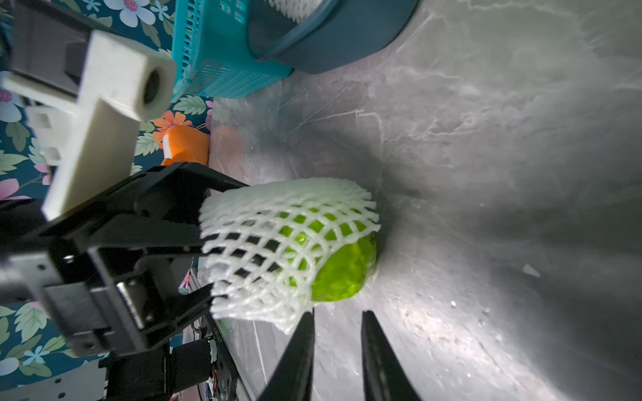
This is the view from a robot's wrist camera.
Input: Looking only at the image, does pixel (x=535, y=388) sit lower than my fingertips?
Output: Yes.
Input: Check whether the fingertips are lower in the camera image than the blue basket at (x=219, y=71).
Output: Yes.
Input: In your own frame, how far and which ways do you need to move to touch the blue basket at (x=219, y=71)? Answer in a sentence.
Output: That's 4.9 inches to the left, 3.6 inches up and 8.3 inches forward.
